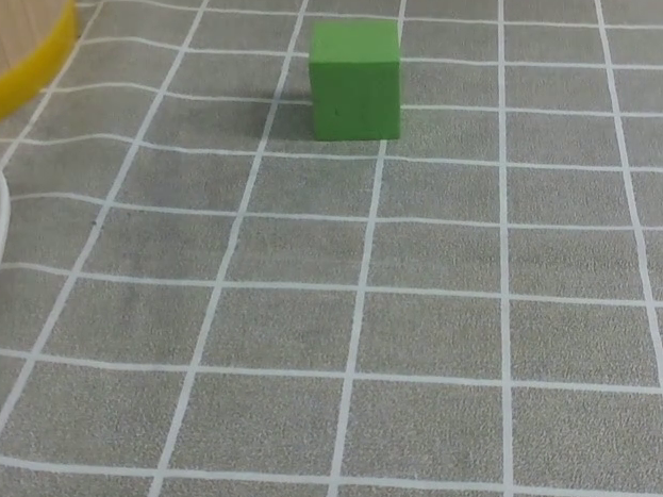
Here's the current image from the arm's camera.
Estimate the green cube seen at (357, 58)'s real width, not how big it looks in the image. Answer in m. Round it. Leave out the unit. 0.03
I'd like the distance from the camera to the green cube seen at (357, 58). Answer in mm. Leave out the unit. 365
